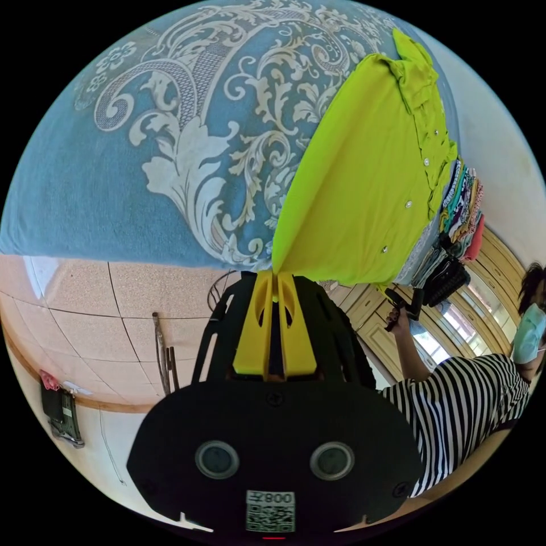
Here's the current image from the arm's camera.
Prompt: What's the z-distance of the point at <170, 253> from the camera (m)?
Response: 0.153m

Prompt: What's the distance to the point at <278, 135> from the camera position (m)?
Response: 0.121m

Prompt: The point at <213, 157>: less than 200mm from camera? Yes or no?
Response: yes

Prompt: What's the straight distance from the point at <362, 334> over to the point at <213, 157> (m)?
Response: 2.656m

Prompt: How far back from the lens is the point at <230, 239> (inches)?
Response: 6.8in

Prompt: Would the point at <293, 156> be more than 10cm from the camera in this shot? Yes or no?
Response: yes

